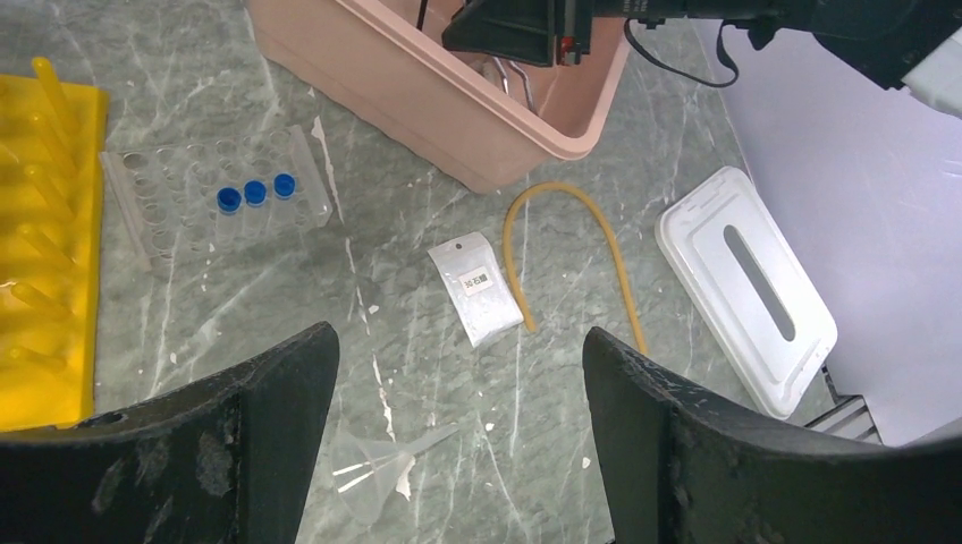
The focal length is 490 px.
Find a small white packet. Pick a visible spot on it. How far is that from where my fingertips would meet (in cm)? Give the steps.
Where the fingertips would meet: pixel (459, 332), depth: about 14.9 cm
Small white packet: pixel (489, 312), depth: about 44.8 cm
Ahead = object depth - fingertip depth = 44.8 - 14.9 = 29.9 cm
Right of the fingertips: about 1.5 cm
Down from the fingertips: about 1.6 cm
Total distance = sqrt(ahead^2 + right^2 + down^2) = sqrt(29.9^2 + 1.5^2 + 1.6^2) = 30.0 cm
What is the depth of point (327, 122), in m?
0.43
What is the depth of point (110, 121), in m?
0.35
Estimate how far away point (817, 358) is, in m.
0.63
